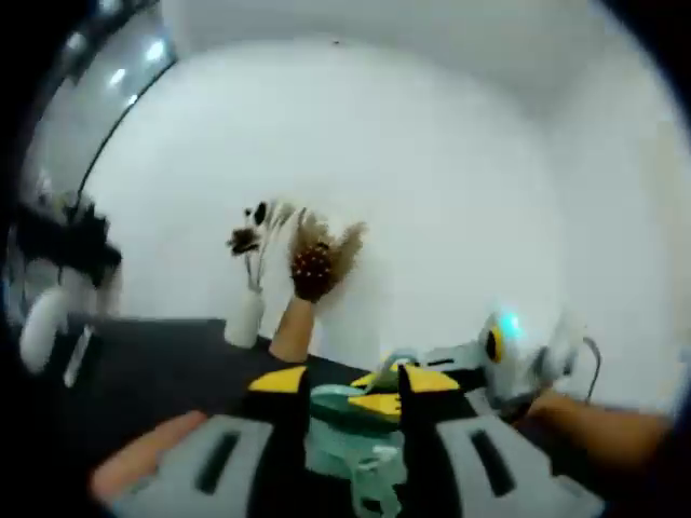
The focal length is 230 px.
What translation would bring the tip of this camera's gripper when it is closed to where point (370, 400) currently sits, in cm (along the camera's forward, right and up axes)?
(4.5, 1.5, -7.0)

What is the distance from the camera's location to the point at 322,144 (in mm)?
699

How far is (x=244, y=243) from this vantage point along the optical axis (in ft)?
1.294

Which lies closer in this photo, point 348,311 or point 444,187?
point 348,311

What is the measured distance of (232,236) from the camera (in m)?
0.391

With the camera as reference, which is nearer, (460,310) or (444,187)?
(460,310)

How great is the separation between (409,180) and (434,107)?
1.500 ft

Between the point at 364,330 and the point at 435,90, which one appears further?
the point at 435,90

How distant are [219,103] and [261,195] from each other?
68.9 cm

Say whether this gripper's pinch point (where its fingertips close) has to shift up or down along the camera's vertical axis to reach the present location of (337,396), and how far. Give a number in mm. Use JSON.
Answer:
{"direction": "down", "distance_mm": 77}

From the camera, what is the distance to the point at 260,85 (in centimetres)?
77.8

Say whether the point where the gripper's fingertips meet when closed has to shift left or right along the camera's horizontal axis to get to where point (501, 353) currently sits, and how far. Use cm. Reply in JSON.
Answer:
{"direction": "right", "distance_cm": 10.0}

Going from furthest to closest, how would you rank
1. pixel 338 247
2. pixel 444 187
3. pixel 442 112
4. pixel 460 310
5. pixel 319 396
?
pixel 442 112 > pixel 444 187 > pixel 460 310 > pixel 338 247 > pixel 319 396

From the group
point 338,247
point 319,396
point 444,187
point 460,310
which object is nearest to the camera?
point 319,396

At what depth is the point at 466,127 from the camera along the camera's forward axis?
0.763m

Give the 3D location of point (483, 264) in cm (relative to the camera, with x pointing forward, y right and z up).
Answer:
(63.6, 40.2, -0.9)

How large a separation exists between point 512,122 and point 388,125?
2.449 ft

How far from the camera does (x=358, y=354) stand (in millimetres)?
575

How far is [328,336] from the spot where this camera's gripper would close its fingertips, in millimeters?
485

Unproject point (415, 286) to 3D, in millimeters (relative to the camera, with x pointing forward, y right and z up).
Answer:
(615, 165, -68)

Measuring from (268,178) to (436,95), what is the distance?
848 mm

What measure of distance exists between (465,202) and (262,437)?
0.787 meters

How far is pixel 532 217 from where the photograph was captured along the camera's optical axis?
687mm

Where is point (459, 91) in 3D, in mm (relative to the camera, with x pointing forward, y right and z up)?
(827, 533, 879)

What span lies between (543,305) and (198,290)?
47.05 inches

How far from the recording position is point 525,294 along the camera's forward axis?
2.039 feet

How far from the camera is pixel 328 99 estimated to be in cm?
75.3
